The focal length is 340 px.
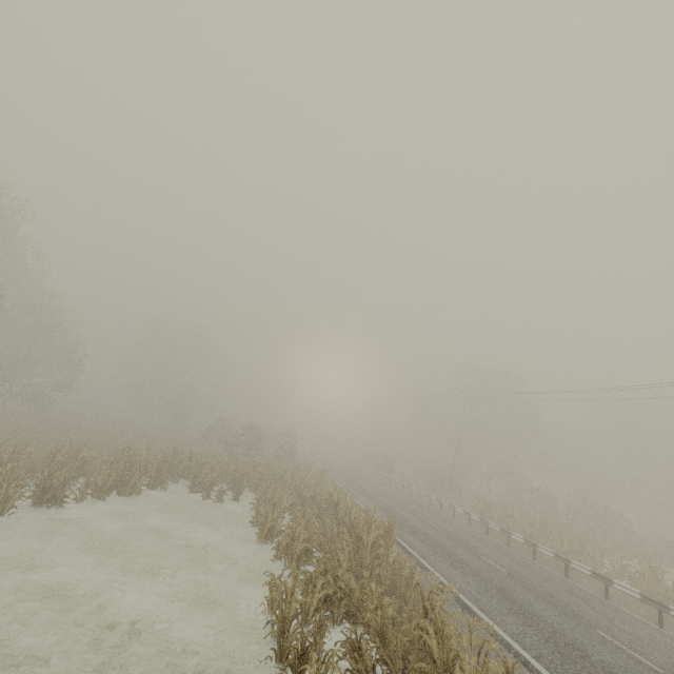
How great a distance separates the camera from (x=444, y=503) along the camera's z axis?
87.6 feet

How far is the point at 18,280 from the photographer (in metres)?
28.8

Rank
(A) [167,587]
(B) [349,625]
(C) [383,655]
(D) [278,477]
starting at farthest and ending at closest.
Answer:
(D) [278,477] → (A) [167,587] → (B) [349,625] → (C) [383,655]

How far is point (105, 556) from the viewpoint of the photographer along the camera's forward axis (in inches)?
446

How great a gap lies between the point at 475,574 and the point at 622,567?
10318 mm

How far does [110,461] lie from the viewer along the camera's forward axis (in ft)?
55.0

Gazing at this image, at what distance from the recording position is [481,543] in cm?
1830

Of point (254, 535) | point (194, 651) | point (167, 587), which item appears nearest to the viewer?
point (194, 651)

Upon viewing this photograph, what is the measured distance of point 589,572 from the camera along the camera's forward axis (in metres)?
14.8

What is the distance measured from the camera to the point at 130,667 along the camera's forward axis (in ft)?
22.9

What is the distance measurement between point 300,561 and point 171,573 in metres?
4.25

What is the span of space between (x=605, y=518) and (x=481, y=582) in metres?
27.8

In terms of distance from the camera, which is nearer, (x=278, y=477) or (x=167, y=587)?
(x=167, y=587)

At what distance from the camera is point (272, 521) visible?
1426 centimetres

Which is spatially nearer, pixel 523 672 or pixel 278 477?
pixel 523 672

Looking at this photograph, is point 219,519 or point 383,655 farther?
point 219,519

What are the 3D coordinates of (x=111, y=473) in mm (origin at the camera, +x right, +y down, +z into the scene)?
(-10248, 6187, 15289)

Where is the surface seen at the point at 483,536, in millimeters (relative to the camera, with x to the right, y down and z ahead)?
(8937, 12140, 20500)

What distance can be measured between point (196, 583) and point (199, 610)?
4.93 feet

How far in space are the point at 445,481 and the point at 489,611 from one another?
114ft
